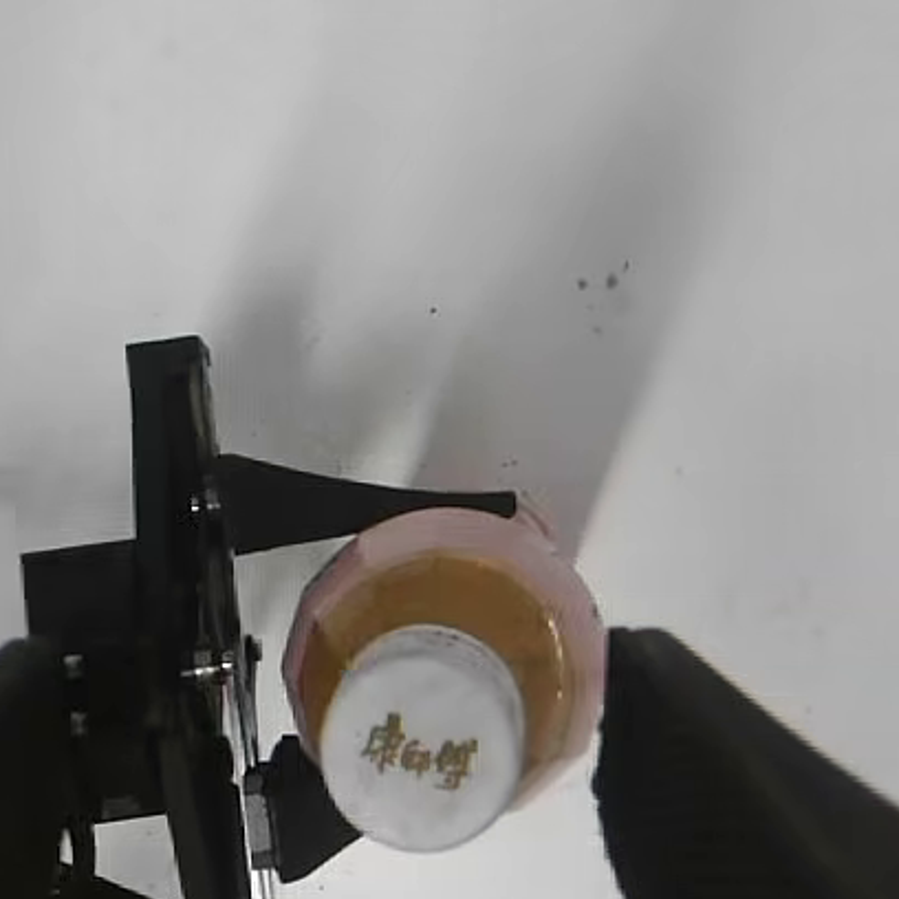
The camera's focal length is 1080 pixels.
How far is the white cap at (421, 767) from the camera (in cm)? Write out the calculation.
True span: about 3.2 cm
Endpoints: (421, 626), (421, 849)
Span in pixels = 849 - 626 = 223 px
Distance = focal length * true span / span in pixels = 1080 * 3.2 / 223 = 15.5 cm
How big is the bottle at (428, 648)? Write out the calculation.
True span: about 5.7 cm
Endpoints: (355, 540), (530, 797)
Span in pixels = sqrt((530 - 355)^2 + (797 - 540)^2) = 311 px
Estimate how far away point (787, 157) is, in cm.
34.8
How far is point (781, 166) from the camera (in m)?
0.349
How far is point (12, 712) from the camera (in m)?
0.101
